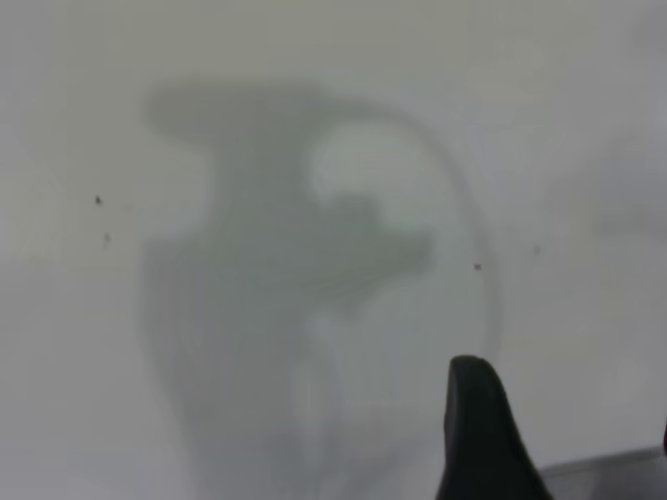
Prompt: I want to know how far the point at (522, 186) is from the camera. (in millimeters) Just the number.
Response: 369

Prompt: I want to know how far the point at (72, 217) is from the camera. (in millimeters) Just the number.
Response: 350

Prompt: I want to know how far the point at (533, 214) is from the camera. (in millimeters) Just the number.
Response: 373

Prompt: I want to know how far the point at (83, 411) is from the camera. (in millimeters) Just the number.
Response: 373

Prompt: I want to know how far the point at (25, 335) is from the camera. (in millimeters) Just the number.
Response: 361

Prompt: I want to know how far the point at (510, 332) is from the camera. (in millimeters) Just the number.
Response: 387

